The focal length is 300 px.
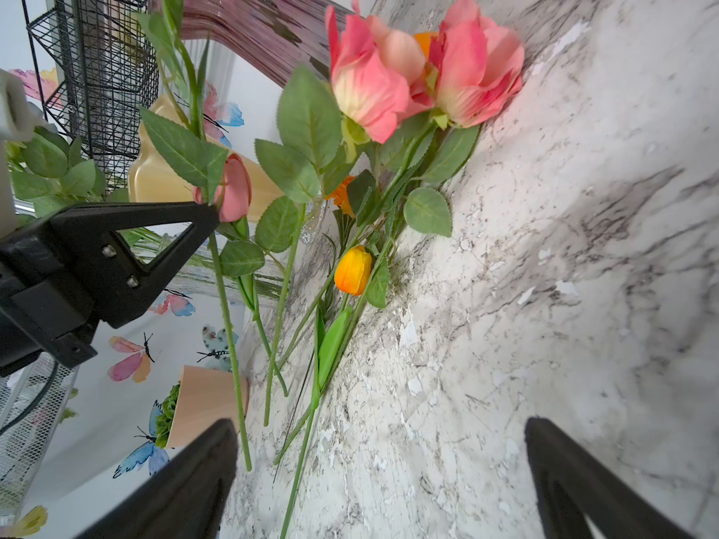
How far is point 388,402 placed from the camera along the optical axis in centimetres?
24.2

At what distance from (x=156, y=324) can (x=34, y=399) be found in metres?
0.302

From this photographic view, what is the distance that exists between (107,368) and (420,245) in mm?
795

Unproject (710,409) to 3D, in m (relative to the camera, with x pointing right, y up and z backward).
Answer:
(0.118, -0.044, -0.095)

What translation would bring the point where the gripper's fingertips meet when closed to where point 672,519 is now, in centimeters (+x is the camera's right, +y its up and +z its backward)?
(10.2, -3.0, -0.3)

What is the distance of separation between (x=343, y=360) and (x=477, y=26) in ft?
0.912

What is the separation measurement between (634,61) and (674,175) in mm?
60

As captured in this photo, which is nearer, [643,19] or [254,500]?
[643,19]

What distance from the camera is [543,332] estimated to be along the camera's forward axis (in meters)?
0.148

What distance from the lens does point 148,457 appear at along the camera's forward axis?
2.172 ft

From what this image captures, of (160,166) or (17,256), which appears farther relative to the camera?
(160,166)

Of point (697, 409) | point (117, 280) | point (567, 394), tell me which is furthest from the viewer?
point (117, 280)

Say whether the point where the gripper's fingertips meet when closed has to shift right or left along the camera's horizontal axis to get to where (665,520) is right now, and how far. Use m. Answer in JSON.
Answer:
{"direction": "right", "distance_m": 0.055}

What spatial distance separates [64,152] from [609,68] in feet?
1.971

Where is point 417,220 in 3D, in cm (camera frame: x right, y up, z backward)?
(4.5, 3.4, -22.6)

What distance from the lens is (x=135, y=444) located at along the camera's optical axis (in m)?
0.663

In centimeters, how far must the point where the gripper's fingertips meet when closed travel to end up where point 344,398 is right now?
21.7

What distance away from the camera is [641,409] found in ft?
0.363

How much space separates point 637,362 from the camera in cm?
11.4

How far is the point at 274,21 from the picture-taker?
24.4 centimetres

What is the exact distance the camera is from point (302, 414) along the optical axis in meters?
0.378

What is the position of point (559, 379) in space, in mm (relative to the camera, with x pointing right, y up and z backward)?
(94, -48, -137)

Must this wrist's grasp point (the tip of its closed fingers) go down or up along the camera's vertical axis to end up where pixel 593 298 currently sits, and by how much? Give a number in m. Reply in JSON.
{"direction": "up", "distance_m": 0.038}

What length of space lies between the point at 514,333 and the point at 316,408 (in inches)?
10.11

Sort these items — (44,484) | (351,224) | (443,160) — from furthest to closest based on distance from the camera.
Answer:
(44,484), (351,224), (443,160)

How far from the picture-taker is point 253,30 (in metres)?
0.245

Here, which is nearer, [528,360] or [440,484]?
[528,360]
